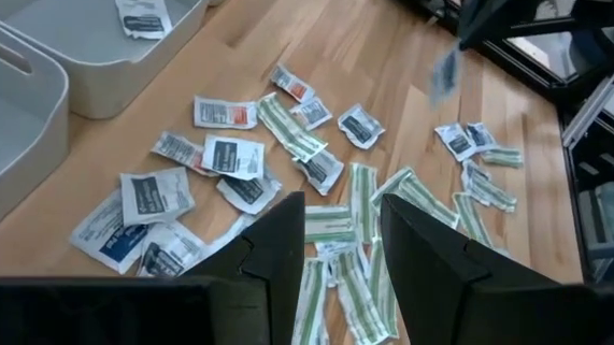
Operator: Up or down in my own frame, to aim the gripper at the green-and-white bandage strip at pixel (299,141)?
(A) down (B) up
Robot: A
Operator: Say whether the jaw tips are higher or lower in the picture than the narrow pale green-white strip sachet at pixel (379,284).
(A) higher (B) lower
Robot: A
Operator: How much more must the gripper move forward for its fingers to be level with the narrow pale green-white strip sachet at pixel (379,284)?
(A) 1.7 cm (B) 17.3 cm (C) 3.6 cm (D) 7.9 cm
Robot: B
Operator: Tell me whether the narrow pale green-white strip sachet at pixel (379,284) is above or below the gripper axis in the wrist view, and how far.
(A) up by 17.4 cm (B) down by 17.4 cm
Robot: B
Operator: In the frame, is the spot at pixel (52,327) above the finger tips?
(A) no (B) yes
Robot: A
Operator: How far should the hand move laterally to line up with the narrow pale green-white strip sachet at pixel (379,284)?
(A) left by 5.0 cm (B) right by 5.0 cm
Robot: B
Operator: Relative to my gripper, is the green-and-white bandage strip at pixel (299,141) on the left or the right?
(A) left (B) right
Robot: A
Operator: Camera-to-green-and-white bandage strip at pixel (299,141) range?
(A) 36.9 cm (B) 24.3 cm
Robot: A
